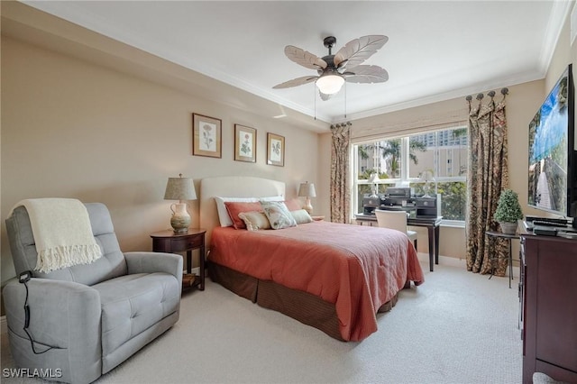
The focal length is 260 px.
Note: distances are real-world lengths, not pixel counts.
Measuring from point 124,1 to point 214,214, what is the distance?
7.65 ft

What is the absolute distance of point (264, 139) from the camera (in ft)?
14.1

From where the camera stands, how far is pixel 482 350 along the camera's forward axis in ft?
6.03

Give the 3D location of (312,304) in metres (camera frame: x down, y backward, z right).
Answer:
(0.93, -2.12, 0.20)

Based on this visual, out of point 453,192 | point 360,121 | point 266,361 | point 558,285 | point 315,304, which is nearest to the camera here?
point 558,285

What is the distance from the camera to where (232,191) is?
368 cm

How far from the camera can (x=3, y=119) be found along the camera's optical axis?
205cm

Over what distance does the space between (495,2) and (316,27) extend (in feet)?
4.61

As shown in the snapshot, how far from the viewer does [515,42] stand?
8.35 ft

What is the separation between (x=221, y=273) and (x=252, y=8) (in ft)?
8.85

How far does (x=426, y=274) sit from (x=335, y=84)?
2.79 m

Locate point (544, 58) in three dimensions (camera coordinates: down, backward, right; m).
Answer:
(-1.44, -2.76, 2.77)

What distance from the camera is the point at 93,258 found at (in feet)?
6.44

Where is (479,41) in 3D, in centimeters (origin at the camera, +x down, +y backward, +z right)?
(-149, -253, 189)

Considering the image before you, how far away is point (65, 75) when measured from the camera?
2354 millimetres

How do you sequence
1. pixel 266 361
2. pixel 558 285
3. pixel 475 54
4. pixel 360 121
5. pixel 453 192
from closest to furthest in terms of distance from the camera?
pixel 558 285 → pixel 266 361 → pixel 475 54 → pixel 453 192 → pixel 360 121

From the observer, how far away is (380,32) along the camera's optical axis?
7.85 feet

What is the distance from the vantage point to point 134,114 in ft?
9.22

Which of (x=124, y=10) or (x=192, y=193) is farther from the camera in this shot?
(x=192, y=193)

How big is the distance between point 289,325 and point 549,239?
1824 mm

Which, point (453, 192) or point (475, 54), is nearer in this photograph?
point (475, 54)

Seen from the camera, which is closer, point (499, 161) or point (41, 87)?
point (41, 87)

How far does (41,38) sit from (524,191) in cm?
531
